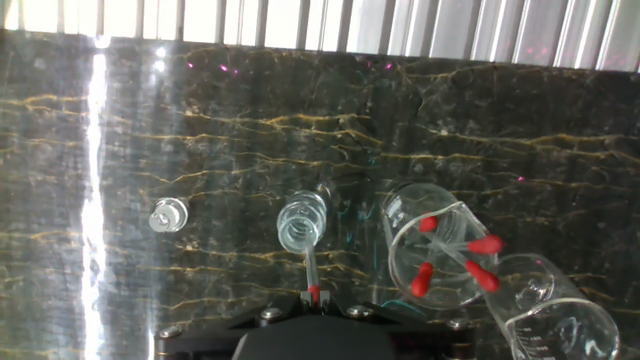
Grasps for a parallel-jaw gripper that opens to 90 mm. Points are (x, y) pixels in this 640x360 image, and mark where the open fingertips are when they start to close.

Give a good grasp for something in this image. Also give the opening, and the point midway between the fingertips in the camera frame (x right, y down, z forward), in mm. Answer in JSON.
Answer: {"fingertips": [[162, 234], [173, 197]], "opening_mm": 43, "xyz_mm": [-164, 43, 478]}

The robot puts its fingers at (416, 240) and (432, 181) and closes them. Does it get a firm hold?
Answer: Yes

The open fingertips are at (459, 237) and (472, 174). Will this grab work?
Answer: No

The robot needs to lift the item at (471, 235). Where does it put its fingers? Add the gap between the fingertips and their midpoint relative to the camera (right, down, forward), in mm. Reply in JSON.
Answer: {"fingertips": [[375, 243], [473, 199]], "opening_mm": 90, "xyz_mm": [85, 39, 384]}

